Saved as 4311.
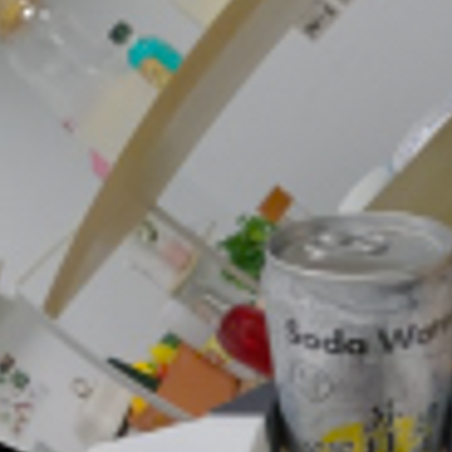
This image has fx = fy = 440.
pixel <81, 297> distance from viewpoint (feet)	4
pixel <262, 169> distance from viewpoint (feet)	7
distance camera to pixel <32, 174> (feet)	5
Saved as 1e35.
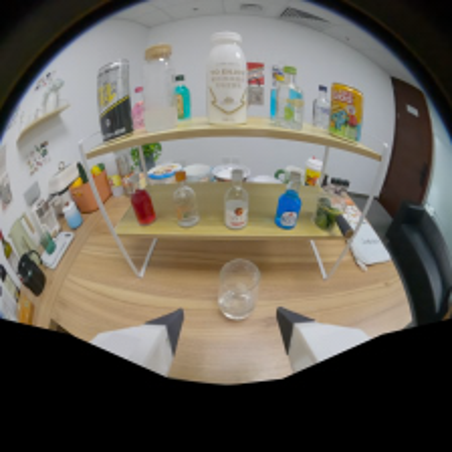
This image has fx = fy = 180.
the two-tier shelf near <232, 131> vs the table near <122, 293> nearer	two-tier shelf
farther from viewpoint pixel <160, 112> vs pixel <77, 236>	pixel <77, 236>
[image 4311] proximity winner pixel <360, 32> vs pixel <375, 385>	pixel <375, 385>
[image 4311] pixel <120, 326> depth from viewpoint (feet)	4
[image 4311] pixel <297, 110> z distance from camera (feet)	6
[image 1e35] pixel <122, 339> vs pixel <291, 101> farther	pixel <291, 101>
